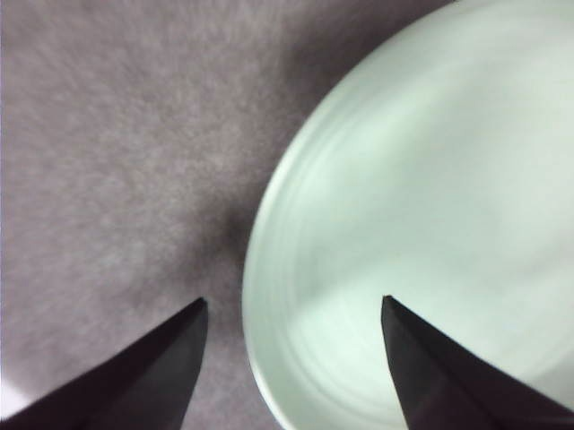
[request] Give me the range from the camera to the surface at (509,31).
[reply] 0.134 meters, roughly.
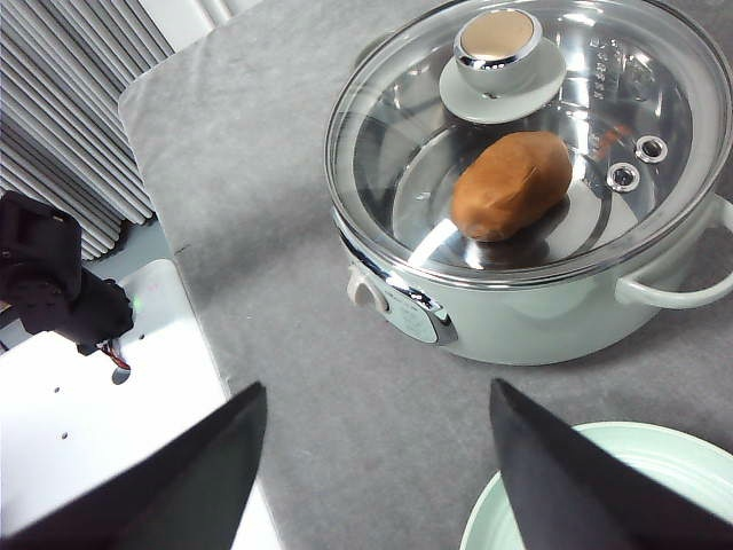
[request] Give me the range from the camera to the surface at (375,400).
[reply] 0.400 meters, roughly.
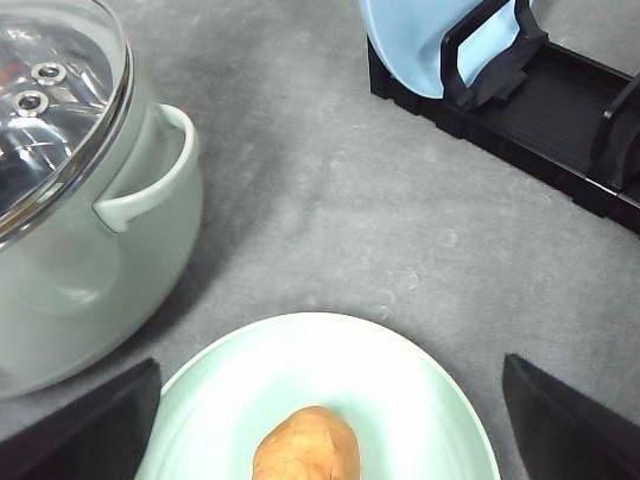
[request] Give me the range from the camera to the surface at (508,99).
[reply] 0.425 meters, roughly.
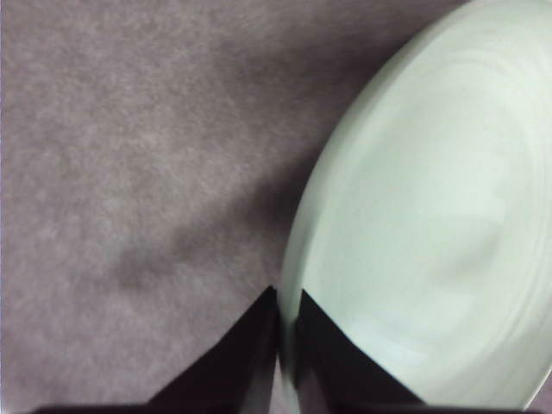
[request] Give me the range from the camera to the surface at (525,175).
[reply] 0.179 meters, roughly.
